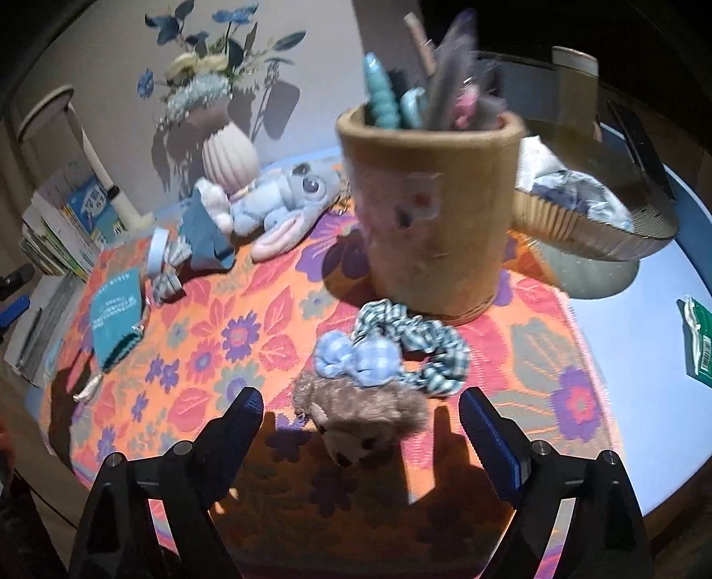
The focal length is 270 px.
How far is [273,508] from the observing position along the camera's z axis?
12.0cm

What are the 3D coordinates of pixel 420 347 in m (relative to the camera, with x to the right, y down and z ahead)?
(0.033, 0.017, 0.148)

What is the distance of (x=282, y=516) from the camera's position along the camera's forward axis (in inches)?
4.60

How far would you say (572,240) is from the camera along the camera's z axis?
14.6cm

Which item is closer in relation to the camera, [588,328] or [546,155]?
[588,328]

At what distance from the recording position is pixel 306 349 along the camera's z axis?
0.18m

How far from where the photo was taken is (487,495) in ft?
0.34

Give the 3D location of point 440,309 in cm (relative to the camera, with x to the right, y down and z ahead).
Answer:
(4.8, -0.4, 15.8)

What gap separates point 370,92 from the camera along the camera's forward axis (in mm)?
113

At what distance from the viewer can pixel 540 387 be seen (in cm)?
13.0

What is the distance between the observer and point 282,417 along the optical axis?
15.4 centimetres

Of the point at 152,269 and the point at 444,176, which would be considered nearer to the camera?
the point at 444,176

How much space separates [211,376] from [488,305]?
0.21 m

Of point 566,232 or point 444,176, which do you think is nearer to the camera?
point 444,176

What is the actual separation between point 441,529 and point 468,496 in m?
0.02

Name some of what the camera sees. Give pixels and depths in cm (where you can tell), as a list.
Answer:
- green packet [698,338]
- blue-grey plush toy [280,192]: 25.7 cm
- tan pen cup [431,205]: 10.4 cm
- blue checked bow [356,356]: 12.5 cm
- ribbed glass bowl [592,232]
- checked scrunchie [418,347]: 14.8 cm

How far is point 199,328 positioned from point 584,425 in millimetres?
298

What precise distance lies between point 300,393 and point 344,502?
0.207ft
